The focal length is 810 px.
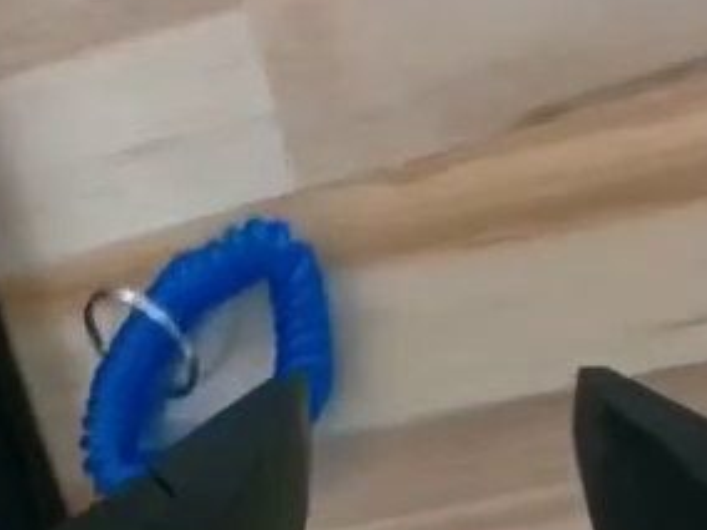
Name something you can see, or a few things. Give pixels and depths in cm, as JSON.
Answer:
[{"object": "desk", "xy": [618, 75], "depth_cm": 12.5}]

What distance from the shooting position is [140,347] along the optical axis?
0.480 ft

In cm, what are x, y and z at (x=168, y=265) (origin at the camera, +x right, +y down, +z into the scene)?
(-3.4, 0.0, 14.8)

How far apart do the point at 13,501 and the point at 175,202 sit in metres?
0.064

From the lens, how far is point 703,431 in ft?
0.277

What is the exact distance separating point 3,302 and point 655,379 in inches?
4.84

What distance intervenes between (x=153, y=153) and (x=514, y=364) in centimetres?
7.5

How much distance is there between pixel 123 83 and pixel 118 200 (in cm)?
2.1

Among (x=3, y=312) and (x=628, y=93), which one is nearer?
(x=628, y=93)

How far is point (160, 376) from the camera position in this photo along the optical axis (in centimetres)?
14.9

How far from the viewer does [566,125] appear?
0.420 feet

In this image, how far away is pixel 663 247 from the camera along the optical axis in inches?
5.01

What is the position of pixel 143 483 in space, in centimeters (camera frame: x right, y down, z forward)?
(-1.8, 1.9, 7.2)

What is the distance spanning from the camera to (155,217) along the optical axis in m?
0.149

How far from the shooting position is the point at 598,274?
0.428ft

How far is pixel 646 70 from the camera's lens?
12.4cm
